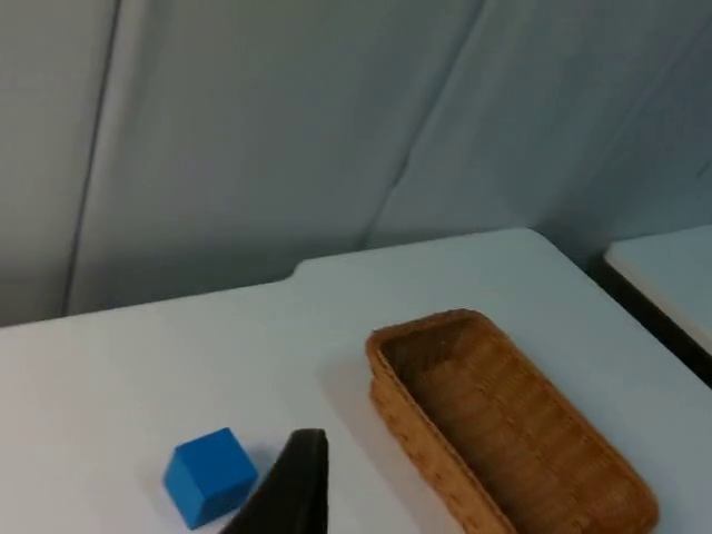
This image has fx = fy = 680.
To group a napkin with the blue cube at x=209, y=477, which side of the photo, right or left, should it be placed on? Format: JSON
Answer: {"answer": "left"}
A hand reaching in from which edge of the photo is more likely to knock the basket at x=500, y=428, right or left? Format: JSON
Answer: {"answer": "right"}
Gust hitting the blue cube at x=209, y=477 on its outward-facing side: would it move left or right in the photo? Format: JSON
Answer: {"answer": "right"}
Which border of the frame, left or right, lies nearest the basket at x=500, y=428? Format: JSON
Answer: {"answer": "right"}
